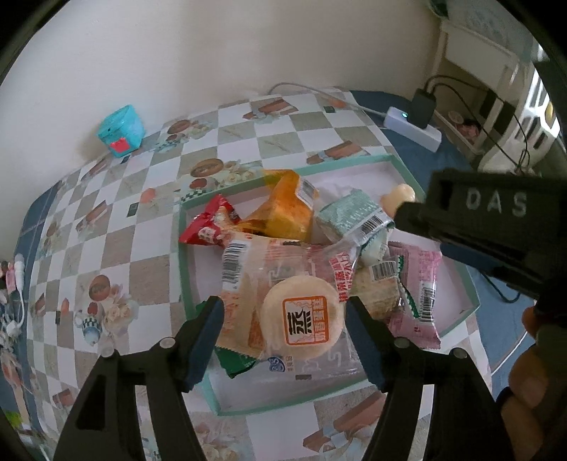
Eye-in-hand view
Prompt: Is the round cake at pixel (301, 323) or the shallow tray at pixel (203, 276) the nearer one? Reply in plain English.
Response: The round cake is nearer the lens.

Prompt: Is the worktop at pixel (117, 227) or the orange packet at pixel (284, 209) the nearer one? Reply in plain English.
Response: The orange packet is nearer the lens.

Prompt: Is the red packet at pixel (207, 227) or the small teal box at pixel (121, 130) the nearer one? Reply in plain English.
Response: The red packet is nearer the lens.

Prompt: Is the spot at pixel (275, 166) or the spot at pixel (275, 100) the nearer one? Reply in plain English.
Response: The spot at pixel (275, 166) is nearer the lens.

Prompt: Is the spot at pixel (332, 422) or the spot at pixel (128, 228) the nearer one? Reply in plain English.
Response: The spot at pixel (332, 422) is nearer the lens.

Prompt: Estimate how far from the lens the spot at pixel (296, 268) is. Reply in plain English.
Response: Somewhere near 16.0 cm.

